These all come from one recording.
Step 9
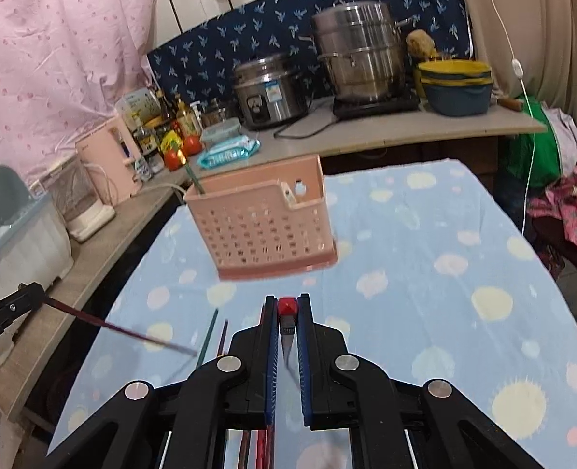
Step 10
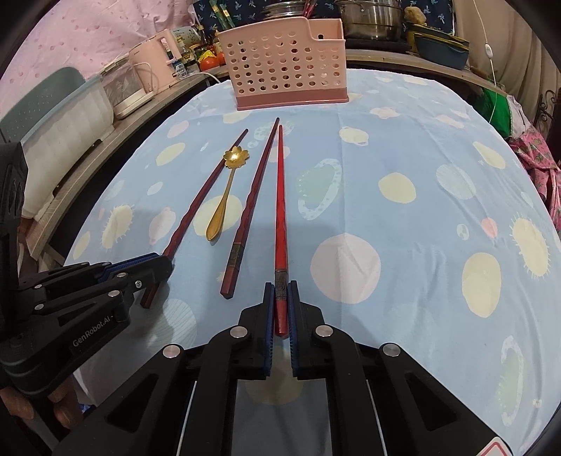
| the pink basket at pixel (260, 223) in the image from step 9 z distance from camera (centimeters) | 39 |
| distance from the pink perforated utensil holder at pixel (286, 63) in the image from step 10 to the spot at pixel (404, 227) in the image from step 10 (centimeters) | 28 |
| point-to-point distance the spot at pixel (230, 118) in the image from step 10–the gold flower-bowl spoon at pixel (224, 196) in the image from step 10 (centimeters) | 19 |
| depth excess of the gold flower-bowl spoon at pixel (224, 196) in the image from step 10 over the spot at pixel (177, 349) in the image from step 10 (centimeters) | 13 |
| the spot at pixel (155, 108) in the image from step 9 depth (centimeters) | 125 |
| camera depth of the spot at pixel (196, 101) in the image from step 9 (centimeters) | 134 |
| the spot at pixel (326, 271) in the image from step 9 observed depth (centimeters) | 42 |
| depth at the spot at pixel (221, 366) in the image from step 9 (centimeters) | 7 |
